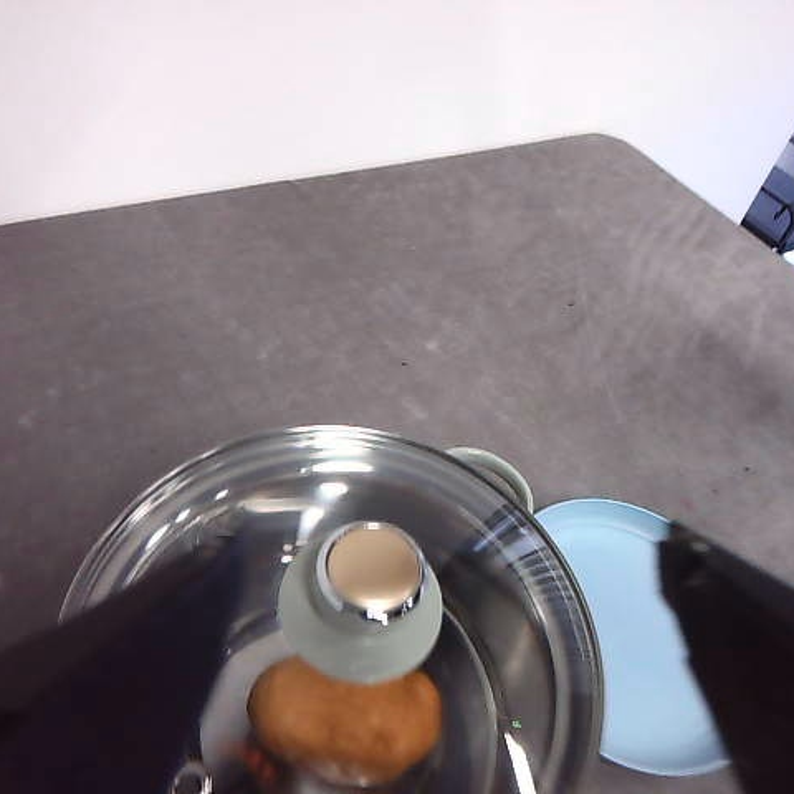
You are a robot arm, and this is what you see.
- If the camera swivels sideways, in which direction, left or right, does the plate at pixel column 660, row 731 get centred before it is lost?
- right
- Relative to the plate at pixel column 660, row 731, is steering to the right a move away from or toward it?
- toward
